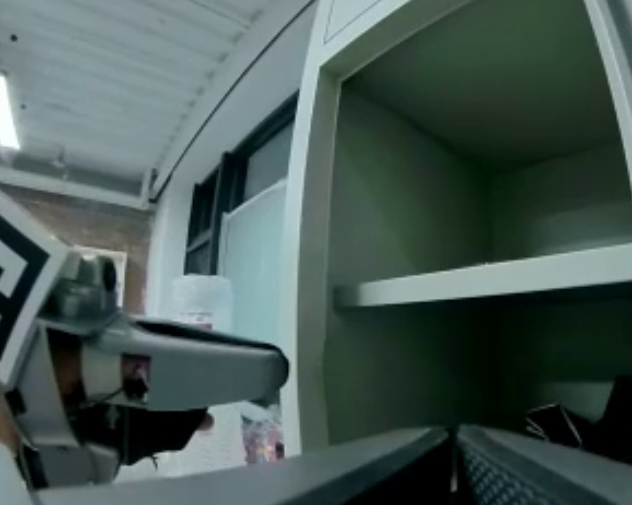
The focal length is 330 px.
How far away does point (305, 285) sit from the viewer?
278mm

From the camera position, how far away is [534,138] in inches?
15.37

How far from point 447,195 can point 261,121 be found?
245.2 cm

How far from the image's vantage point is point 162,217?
3703 mm

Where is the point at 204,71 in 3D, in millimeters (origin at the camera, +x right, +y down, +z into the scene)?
(-911, -1333, 2485)

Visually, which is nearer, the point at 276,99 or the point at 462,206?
the point at 462,206

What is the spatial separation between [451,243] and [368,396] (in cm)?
24.6

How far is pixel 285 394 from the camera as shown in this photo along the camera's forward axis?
0.274 meters

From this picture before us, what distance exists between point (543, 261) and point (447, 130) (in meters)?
0.305

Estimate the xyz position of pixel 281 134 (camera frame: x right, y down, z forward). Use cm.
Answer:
(-28.5, -85.9, 250.1)

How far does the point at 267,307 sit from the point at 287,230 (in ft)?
6.466

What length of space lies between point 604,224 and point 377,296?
393mm

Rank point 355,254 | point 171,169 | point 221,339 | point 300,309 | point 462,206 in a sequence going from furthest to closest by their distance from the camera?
point 171,169
point 462,206
point 355,254
point 300,309
point 221,339

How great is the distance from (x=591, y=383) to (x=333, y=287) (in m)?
0.414

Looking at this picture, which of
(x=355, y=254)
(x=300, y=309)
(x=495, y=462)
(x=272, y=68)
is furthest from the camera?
(x=272, y=68)

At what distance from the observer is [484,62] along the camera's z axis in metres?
0.266

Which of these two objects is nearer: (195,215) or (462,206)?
(462,206)

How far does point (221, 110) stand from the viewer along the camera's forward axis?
8.390ft

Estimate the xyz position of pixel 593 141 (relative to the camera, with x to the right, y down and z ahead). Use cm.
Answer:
(39.4, -18.0, 35.9)

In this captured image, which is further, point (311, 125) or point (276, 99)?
point (276, 99)

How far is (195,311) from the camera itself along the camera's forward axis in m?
1.438

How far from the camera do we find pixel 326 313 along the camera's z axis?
0.959 ft

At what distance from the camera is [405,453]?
0.275ft
